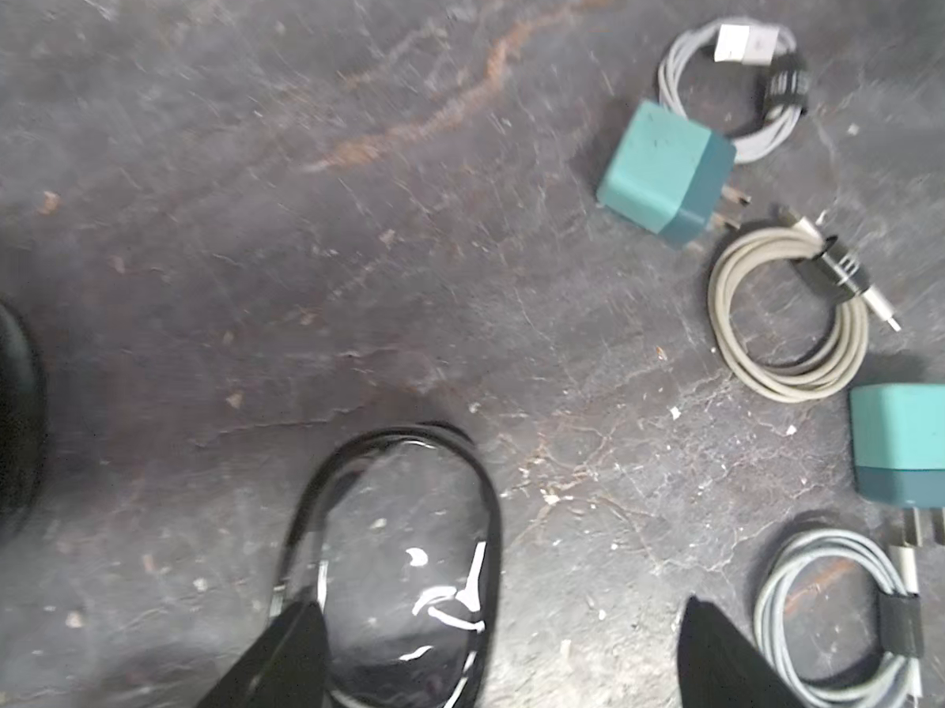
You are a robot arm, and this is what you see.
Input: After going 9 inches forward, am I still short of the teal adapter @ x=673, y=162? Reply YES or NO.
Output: NO.
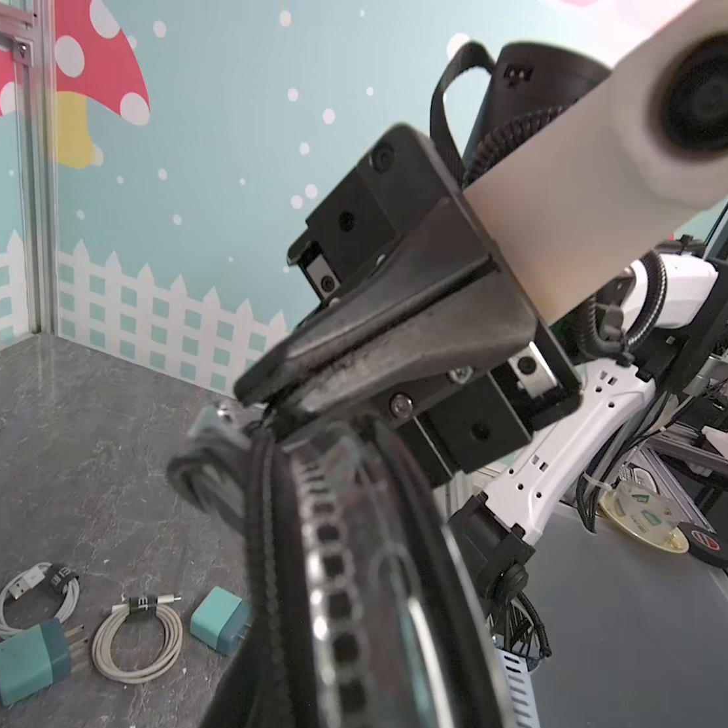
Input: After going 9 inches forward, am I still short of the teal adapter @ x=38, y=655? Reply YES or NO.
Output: NO.
